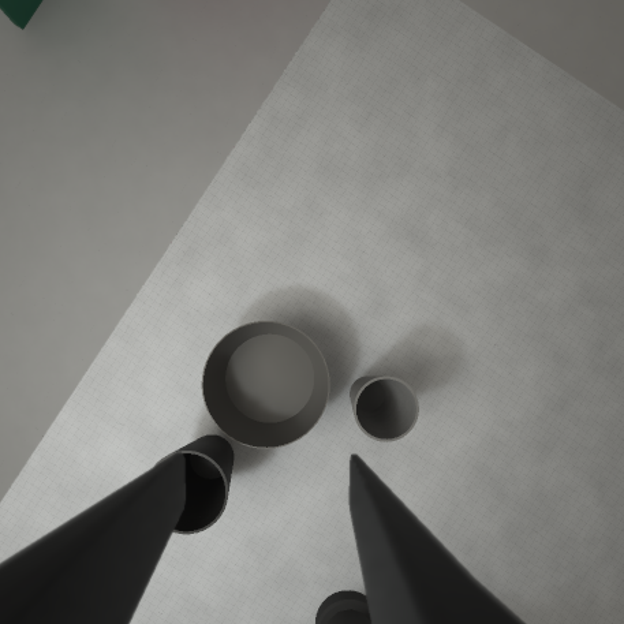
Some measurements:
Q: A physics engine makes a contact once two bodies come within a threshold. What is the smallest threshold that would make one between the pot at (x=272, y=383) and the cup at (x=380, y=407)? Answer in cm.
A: 2.8 cm
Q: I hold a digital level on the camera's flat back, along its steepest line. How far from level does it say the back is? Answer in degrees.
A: 5 deg
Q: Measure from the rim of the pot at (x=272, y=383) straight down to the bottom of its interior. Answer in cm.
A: 6.4 cm
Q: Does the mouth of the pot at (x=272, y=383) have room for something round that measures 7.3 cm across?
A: yes
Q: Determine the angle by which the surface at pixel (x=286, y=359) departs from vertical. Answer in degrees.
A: 90 deg
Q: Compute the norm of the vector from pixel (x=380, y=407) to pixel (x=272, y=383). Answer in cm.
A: 15.2 cm
